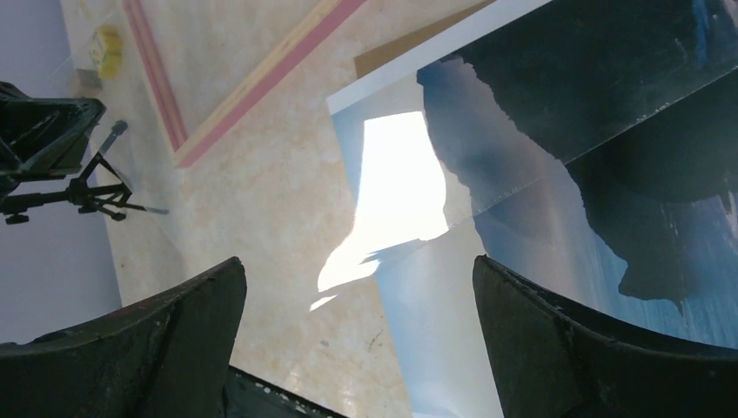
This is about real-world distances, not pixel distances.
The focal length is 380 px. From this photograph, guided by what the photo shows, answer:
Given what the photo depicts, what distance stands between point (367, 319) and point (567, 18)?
0.272 meters

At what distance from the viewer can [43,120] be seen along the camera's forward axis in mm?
323

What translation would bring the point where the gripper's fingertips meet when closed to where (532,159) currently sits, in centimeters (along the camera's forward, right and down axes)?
(8.4, 10.5, -5.3)

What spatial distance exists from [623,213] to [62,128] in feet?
1.425

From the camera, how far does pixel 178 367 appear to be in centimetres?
9.3

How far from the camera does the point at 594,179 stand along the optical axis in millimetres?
215

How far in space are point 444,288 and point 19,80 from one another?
0.812m

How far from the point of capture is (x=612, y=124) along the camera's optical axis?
0.205 metres

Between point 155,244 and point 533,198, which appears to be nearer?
point 533,198

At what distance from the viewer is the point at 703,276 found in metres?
0.193

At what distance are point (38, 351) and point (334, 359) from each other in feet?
1.144

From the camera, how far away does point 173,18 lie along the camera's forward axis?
0.451 metres

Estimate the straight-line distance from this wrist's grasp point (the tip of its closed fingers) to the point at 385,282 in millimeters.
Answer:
180

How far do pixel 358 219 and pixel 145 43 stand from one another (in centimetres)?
39.3

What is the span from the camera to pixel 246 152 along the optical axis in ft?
1.347

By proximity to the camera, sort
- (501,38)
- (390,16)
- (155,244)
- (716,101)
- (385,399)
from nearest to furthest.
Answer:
(716,101) → (501,38) → (390,16) → (385,399) → (155,244)

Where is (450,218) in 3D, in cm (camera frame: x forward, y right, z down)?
(27.4, 5.9, 0.5)

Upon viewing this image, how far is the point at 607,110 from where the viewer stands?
205 millimetres

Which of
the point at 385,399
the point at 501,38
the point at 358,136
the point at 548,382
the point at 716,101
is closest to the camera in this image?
the point at 548,382

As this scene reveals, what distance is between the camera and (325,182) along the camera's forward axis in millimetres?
348

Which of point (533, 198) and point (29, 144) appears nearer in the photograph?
point (533, 198)

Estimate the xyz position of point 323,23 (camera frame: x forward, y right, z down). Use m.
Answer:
(0.298, -0.037, -0.150)

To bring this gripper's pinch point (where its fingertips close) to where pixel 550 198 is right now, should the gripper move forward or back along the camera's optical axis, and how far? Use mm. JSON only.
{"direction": "forward", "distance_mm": 82}

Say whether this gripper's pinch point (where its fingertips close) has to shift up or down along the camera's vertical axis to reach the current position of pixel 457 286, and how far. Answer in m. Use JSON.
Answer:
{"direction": "down", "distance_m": 0.035}

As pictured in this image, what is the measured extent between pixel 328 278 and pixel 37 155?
0.276m

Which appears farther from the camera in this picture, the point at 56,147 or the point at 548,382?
the point at 56,147

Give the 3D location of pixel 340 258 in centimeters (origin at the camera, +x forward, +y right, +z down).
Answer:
(35.2, -2.7, 4.3)
